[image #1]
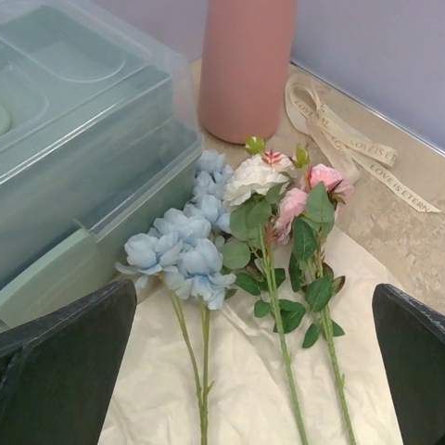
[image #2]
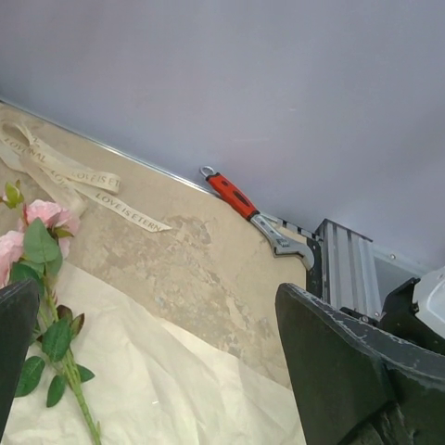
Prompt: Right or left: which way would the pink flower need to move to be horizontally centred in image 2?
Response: Right.

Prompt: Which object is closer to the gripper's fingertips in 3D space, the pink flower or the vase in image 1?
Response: The pink flower.

